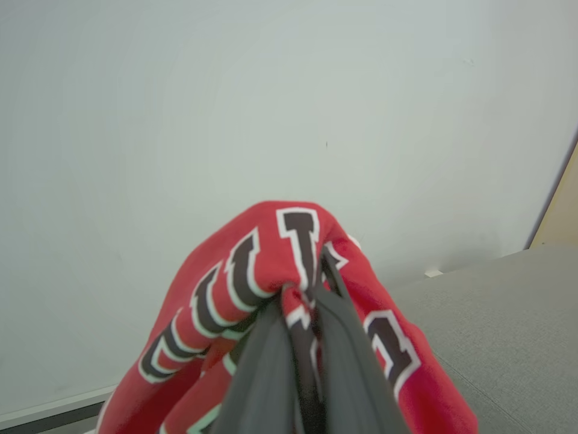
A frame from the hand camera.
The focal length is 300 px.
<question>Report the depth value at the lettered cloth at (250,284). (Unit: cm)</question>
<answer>Depth: 7.7 cm.</answer>
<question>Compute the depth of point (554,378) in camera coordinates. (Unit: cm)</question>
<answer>Point (554,378) sits about 39.8 cm away.</answer>
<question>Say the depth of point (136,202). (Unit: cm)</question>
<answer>Roughly 51.1 cm.</answer>
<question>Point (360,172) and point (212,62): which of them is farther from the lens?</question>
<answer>Point (360,172) is farther.</answer>
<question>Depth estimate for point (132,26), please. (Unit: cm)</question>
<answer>42.8 cm, roughly.</answer>
